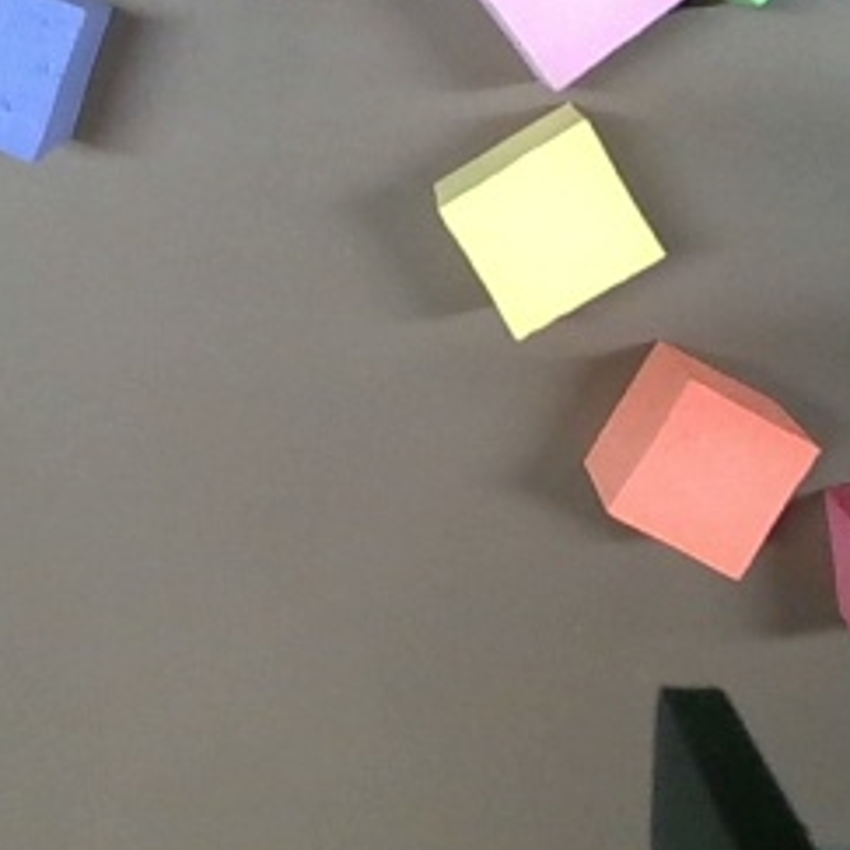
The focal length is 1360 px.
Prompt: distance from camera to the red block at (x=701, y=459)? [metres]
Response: 0.519 metres

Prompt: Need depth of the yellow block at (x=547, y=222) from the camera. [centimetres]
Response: 50.1 centimetres

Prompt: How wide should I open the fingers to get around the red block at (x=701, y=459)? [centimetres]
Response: 7.4 centimetres

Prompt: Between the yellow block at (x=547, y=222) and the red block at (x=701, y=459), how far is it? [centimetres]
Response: 11.1 centimetres

